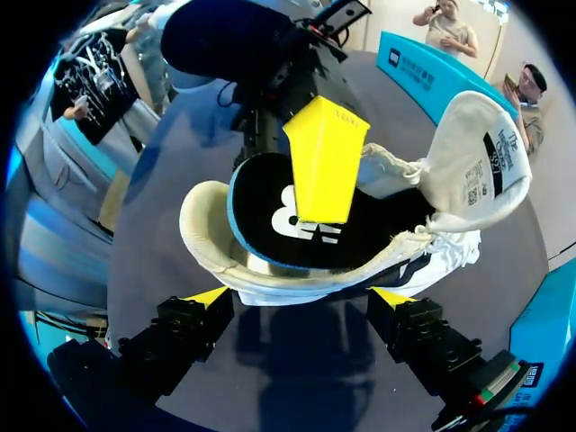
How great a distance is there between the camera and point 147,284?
0.583 ft

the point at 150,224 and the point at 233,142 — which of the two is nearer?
the point at 150,224

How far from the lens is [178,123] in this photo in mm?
315

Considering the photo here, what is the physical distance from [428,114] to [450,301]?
38.0 centimetres

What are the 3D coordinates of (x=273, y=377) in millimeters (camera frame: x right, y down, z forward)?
(-28, 156, 140)

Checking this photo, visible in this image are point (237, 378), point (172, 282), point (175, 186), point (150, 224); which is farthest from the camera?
point (175, 186)

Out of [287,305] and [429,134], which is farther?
[429,134]

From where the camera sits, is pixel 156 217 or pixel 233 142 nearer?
pixel 156 217

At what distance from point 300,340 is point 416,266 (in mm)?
125

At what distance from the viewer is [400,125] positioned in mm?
281

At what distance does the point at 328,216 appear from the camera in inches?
2.59

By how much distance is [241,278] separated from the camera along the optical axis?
9.7cm

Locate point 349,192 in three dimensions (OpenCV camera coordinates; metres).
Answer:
(0.018, -0.011, 0.067)

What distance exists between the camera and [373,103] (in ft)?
1.020

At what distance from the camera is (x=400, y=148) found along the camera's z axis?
25.4 cm

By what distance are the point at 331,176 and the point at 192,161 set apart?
0.922ft

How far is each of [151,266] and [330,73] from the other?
0.274 m

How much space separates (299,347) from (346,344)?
1.80 inches

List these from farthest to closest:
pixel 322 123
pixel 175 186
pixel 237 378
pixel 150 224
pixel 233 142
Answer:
pixel 233 142
pixel 175 186
pixel 150 224
pixel 237 378
pixel 322 123

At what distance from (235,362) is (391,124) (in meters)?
0.416

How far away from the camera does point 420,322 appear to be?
61 millimetres

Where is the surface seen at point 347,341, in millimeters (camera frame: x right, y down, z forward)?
(46, 118, 154)

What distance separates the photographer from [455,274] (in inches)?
6.74
